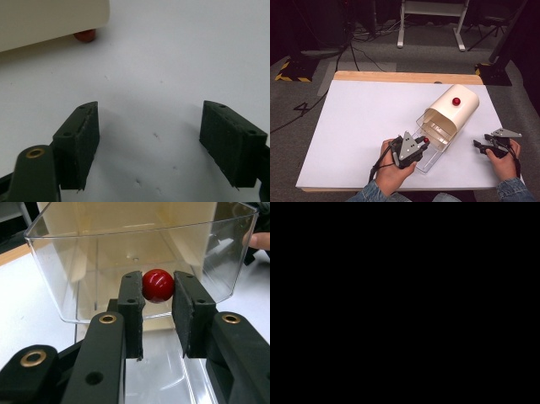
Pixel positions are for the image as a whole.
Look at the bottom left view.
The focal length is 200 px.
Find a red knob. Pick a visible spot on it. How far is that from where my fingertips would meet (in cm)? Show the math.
Where the fingertips would meet: pixel (161, 297), depth ≈ 11.2 cm
Red knob: pixel (158, 285), depth ≈ 10.8 cm
Forward = object depth - fingertip depth = 10.8 - 11.2 = -0.4 cm
Right of the fingertips ≈ -0.2 cm
Down from the fingertips ≈ -0.7 cm
Straight-line distance = √(forward² + right² + down²) = √((-0.4)² + (-0.2)² + (-0.7)²) = 0.8 cm
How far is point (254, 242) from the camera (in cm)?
27.4
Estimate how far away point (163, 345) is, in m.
0.243
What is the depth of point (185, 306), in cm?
9.0
